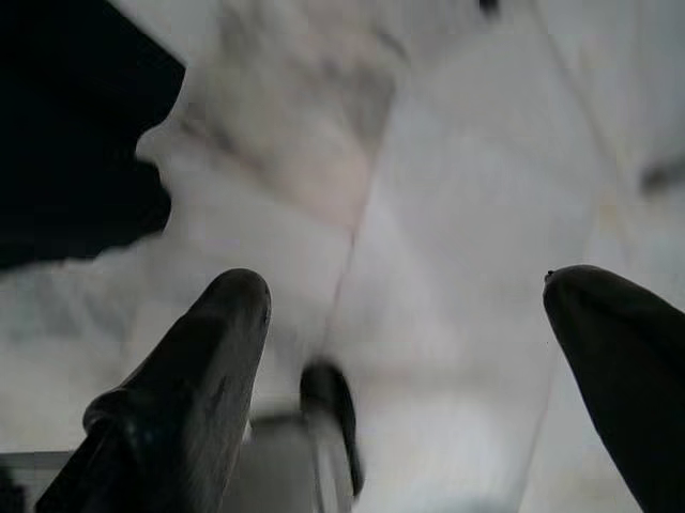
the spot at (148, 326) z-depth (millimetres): 638
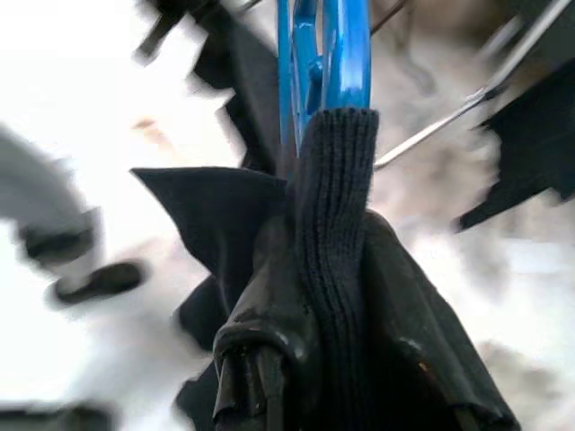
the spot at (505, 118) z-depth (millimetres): 925
